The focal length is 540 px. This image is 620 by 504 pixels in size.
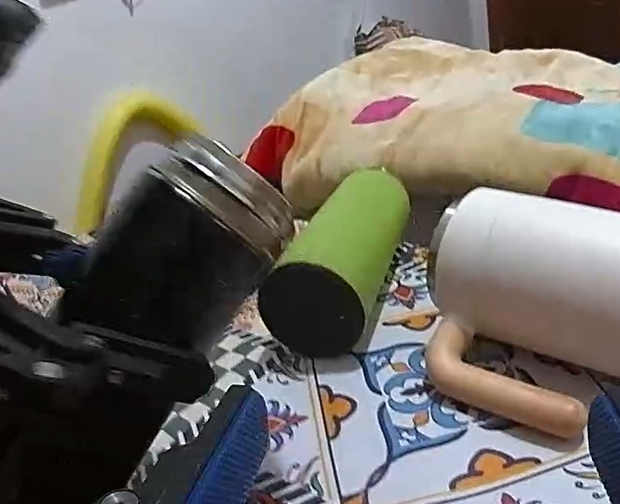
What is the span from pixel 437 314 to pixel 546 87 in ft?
1.688

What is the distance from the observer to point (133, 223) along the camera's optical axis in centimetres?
17.2

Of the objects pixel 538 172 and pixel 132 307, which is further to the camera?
pixel 538 172

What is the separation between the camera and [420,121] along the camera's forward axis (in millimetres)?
655

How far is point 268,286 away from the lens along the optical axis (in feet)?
1.009

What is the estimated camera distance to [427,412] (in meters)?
0.261

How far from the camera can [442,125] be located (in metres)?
0.631

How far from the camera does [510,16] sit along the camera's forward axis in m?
2.574

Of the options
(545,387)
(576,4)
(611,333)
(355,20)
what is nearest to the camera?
(611,333)

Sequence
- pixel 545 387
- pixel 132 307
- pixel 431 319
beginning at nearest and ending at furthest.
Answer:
pixel 132 307 → pixel 545 387 → pixel 431 319

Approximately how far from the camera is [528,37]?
8.383 ft

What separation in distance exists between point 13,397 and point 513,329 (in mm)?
228

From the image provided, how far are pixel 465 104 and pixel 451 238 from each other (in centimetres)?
44.5

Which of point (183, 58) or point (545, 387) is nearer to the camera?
point (545, 387)

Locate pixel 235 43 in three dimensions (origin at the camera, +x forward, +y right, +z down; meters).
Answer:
(1.627, -0.259, -0.656)

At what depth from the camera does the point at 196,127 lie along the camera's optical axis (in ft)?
5.153

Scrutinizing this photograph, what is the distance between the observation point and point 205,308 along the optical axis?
17.7cm

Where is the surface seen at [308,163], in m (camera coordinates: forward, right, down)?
(0.785, -0.004, -0.128)

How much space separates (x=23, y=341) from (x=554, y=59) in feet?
3.476

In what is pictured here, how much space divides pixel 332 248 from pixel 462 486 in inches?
5.96

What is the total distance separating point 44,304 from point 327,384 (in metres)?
0.453

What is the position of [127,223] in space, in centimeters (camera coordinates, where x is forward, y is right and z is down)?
(17.3, -6.1, -1.0)

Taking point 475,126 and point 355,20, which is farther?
point 355,20
